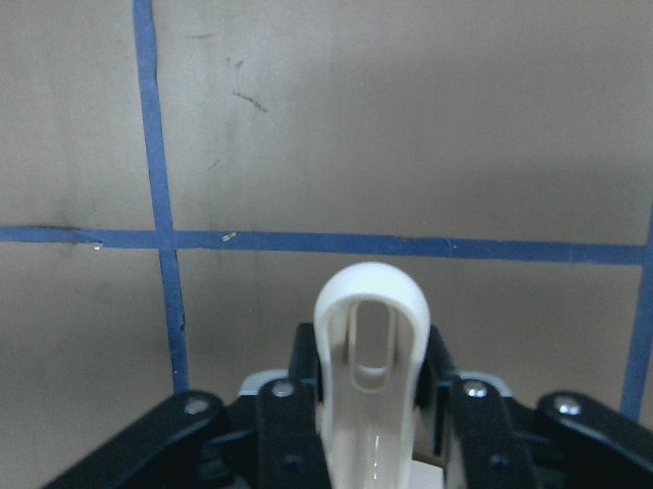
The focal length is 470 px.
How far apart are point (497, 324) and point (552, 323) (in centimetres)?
2.5

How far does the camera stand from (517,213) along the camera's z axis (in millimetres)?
216

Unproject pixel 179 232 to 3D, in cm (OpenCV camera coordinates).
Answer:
(-7.8, -0.5, 24.3)

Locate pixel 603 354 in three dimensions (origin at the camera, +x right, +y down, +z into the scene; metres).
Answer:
(0.129, 0.053, 0.223)

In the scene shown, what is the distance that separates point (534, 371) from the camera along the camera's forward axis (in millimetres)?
230

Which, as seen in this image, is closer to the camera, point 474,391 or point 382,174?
point 474,391

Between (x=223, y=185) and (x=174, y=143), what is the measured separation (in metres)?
0.032

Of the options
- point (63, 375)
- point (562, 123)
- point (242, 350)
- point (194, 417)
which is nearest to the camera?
point (194, 417)

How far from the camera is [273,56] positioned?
218 millimetres

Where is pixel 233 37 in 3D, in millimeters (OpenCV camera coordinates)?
(-45, -96, 219)

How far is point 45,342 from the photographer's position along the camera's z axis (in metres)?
0.271

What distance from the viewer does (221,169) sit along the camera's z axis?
0.233 m

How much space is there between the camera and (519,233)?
0.713 ft

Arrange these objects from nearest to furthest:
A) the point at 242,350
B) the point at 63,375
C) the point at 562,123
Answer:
the point at 562,123 → the point at 242,350 → the point at 63,375

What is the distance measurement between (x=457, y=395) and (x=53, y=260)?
239 millimetres

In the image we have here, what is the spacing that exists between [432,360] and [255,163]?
139mm

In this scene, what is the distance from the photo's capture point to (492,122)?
8.24 inches

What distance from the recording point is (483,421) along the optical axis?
93 millimetres

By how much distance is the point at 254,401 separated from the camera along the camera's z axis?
11.0 centimetres

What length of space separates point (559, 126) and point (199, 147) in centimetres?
16.7

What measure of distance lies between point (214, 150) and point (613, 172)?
18.3 cm

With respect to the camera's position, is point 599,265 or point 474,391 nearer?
point 474,391

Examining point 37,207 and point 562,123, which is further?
point 37,207
